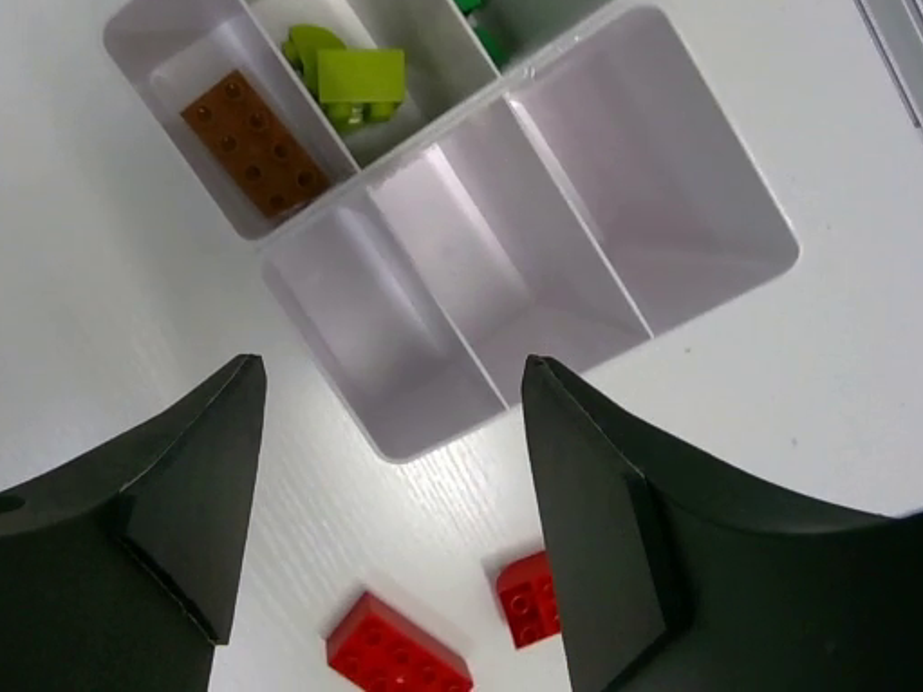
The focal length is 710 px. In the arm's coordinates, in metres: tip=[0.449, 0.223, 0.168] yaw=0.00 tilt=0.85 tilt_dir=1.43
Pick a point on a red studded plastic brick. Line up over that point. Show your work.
Red studded plastic brick: pixel (376, 647)
Where the gripper would land: (338, 307)
Offset right in the picture ~ 0.015 m
Offset up in the picture ~ -0.154 m
Picture right, in the arm's axes = (cos(yaw), sin(yaw)) = (cos(0.00), sin(0.00)) = (1.000, 0.000)
Picture up, in the arm's axes = (-sin(yaw), cos(yaw)) = (0.000, 1.000)
Move = offset right * picture right + offset up * picture up = 0.015 * (1.000, 0.000) + (-0.154) * (0.000, 1.000) = (0.015, -0.154) m
Target = tip + move = (0.449, 0.223) + (0.015, -0.154) = (0.464, 0.069) m
Distance to move = sqrt(0.015**2 + (-0.154)**2) = 0.155 m
Lined up before the move (within 0.02 m)? 0.155 >= 0.02, so no
